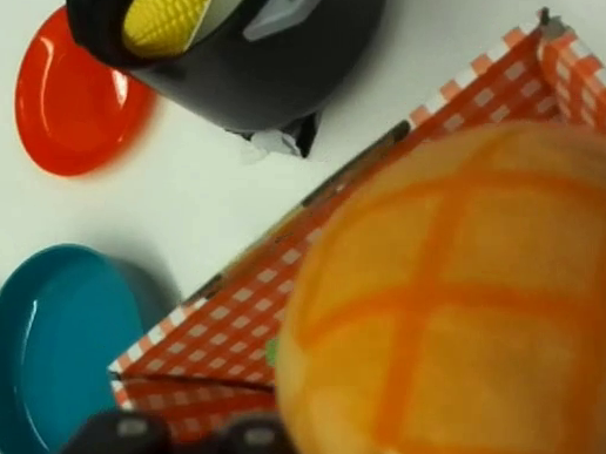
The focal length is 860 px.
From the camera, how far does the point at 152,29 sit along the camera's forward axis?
0.372 meters

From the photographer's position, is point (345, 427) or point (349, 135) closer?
point (345, 427)

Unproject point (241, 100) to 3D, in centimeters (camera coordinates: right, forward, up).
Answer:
(-2.5, 35.2, 5.1)

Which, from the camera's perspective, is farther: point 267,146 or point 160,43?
point 267,146

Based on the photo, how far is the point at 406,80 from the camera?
1.232ft

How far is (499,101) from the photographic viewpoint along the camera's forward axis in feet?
0.846

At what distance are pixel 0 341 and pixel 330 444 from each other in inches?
15.35

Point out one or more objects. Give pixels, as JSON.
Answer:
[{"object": "toy", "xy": [489, 306]}]

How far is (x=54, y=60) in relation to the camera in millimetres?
478

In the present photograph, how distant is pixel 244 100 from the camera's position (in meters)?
0.352

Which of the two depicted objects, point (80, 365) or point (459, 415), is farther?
point (80, 365)

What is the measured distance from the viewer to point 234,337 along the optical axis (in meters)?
0.310

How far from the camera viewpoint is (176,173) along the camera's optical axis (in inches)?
17.01

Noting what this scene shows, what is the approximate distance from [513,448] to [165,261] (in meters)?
0.341

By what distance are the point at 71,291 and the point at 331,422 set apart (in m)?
0.364

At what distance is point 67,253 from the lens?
1.428 feet

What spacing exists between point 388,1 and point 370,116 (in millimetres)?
51

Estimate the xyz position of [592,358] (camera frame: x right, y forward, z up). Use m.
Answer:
(0.034, 0.106, -0.016)
